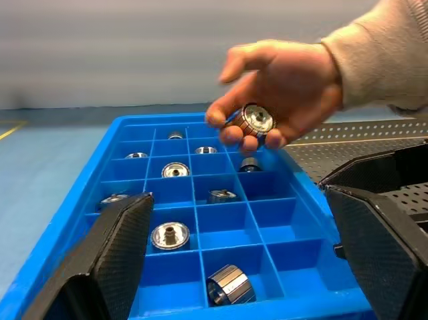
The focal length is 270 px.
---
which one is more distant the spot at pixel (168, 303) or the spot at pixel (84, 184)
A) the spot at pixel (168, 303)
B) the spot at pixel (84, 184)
B)
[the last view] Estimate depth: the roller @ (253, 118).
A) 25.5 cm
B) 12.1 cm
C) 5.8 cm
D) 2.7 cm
A)
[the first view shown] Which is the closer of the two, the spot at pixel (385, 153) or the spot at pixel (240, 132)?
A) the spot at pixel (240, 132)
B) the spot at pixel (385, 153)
B)
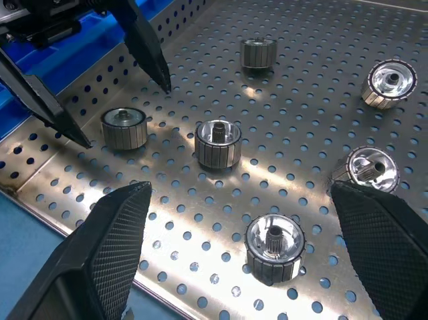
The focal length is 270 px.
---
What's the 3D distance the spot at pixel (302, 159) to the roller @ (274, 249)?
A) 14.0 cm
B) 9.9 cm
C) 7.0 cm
B)
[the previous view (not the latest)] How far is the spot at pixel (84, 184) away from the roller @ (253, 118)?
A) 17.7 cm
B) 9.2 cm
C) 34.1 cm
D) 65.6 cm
A)
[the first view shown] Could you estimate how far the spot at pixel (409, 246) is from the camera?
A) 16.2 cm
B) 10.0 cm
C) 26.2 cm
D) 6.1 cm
D)
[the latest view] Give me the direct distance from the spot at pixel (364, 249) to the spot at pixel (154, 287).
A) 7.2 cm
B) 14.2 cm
B)
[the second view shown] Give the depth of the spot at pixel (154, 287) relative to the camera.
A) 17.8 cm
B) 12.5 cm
A)
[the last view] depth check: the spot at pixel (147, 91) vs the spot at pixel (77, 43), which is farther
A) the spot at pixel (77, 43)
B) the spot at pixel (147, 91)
B)
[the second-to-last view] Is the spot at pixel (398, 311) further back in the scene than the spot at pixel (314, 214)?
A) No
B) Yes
A)
